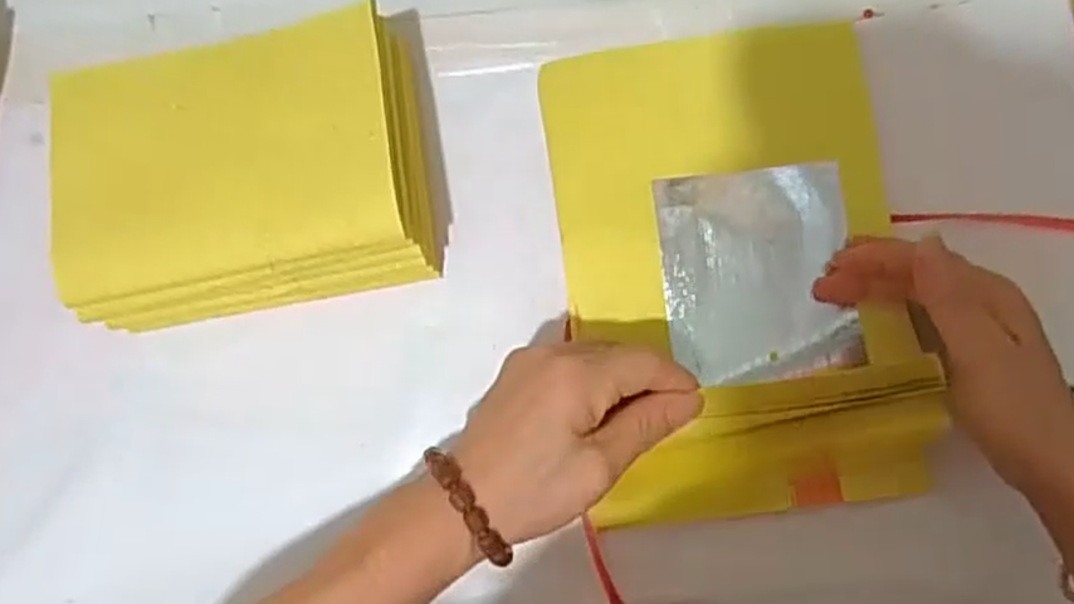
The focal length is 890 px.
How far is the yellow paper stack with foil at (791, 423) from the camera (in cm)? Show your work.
Endpoints: (717, 33), (774, 512)
True span ≈ 22.7 cm
Span in the image = sqrt((774 - 717)^2 + (512 - 33)^2) = 482 px
Distance from the camera = focal length * true span / span in the image = 890 * 22.7 / 482 = 41.9 cm
